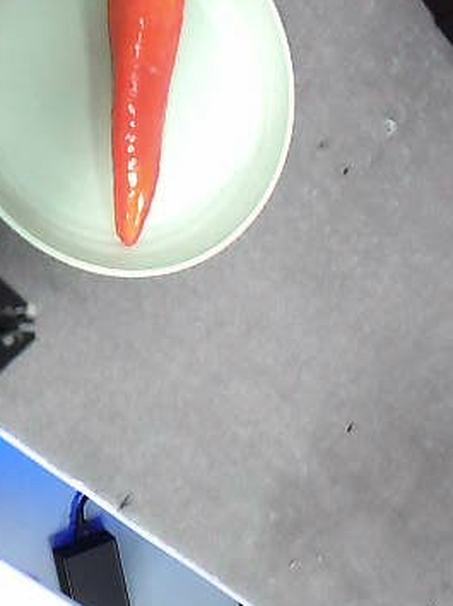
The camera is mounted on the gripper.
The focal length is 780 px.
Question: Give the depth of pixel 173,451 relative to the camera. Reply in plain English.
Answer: Roughly 44.8 centimeters from the viewpoint.

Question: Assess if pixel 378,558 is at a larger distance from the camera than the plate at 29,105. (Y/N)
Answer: Y

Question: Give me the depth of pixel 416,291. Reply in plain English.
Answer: Depth: 53.9 centimeters.

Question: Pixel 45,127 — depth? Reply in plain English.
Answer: I'd say 40.5 centimeters.

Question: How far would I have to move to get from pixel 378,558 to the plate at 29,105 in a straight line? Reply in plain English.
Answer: Straight line: 36.4 centimeters.

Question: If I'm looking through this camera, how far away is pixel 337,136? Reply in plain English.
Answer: About 50.5 centimeters from the camera.

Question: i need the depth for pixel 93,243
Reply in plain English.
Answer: Close to 41.2 centimeters.

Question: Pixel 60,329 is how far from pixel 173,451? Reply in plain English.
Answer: It's about 9.9 centimeters.

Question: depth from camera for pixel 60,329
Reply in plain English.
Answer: The depth is 41.3 centimeters.

